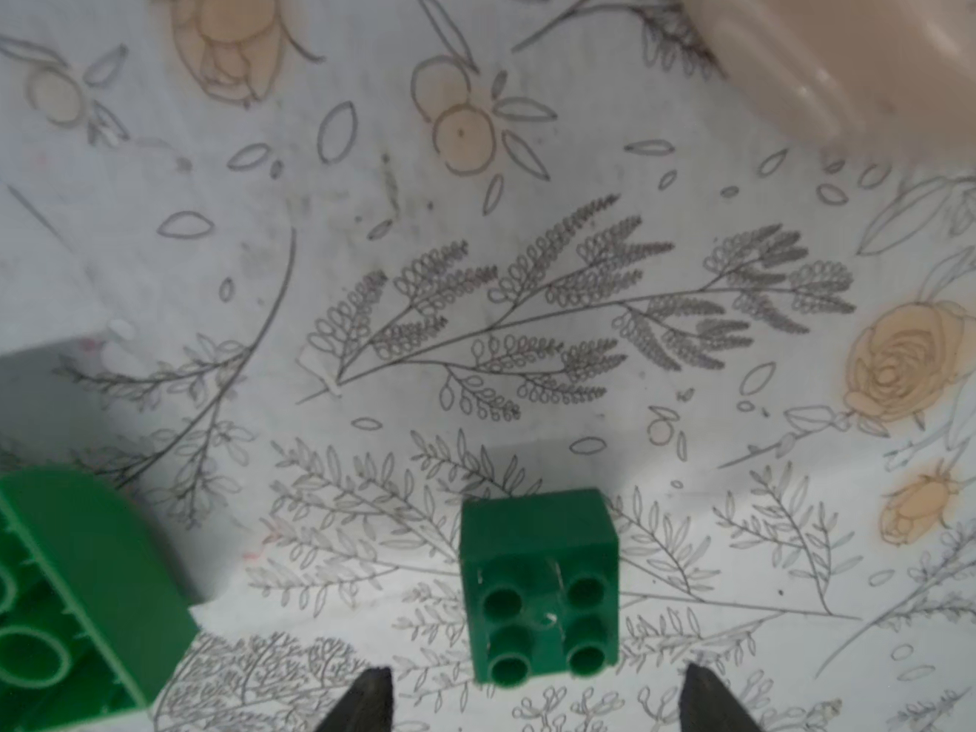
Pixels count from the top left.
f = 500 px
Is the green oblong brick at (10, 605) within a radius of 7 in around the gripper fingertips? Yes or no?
Yes
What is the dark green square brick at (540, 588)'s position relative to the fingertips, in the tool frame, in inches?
0.0 in to the right / 0.6 in up / 0.4 in forward
